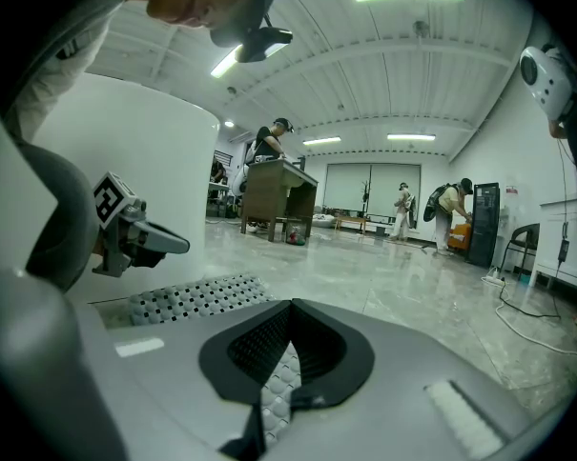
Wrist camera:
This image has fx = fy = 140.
Comparing the spot at 409,277 with the spot at 390,311, the nearer to the camera is the spot at 390,311.
A straight line from the spot at 401,273 to the spot at 259,269 would be 813 mm long.
Depth-wise, of the spot at 278,167 and the spot at 228,269, the nearer is the spot at 228,269.
The spot at 259,269 has a depth from the camera of 640 mm.
Measured from the camera, the spot at 329,273 is 667 mm away.
